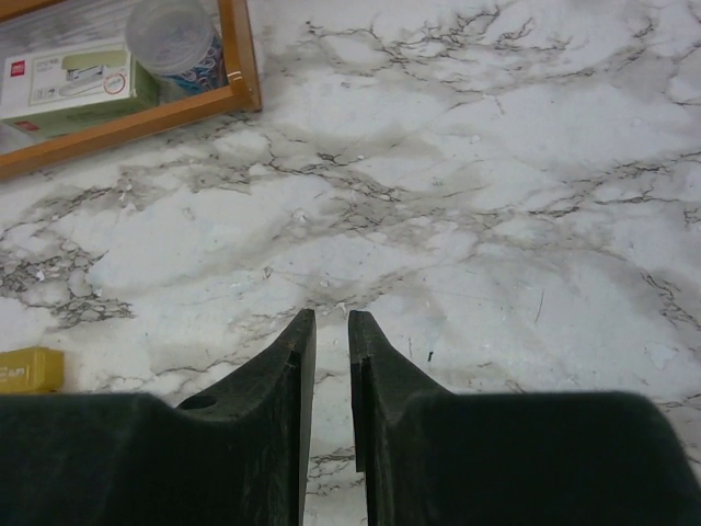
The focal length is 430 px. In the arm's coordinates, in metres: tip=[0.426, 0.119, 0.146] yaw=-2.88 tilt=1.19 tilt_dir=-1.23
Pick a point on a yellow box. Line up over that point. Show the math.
Yellow box: at (33, 369)
Spot straight below the gripper: (377, 354)
Offset right in the picture ≈ -0.224 m
Offset up in the picture ≈ -0.007 m
Picture right, in the arm's axes = (cos(yaw), sin(yaw)) = (cos(-2.88), sin(-2.88)) = (-0.966, -0.259)
Picture up, in the arm's axes = (-sin(yaw), cos(yaw)) = (0.259, -0.966)
Move = offset right · picture right + offset up · picture up = -0.224 · (-0.966, -0.259) + (-0.007) · (0.259, -0.966) = (0.215, 0.065) m
Target = tip + move = (0.426, 0.119) + (0.215, 0.065) = (0.641, 0.184) m
Length of the move = √(0.215² + 0.065²) = 0.225 m
Lined up to begin with (within 0.02 m)? 0.225 ≥ 0.02, so no
